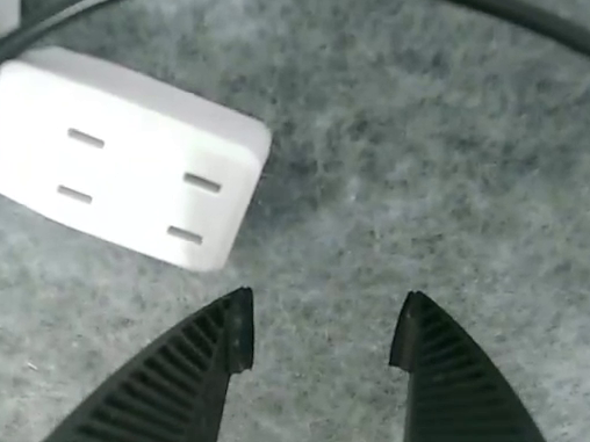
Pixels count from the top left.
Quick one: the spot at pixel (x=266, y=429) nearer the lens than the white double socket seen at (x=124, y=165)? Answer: no
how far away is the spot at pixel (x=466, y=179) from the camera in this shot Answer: Its depth is about 0.117 m.
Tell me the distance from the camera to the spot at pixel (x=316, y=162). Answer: 0.117 m from the camera.
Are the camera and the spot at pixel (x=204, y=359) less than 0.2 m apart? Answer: yes
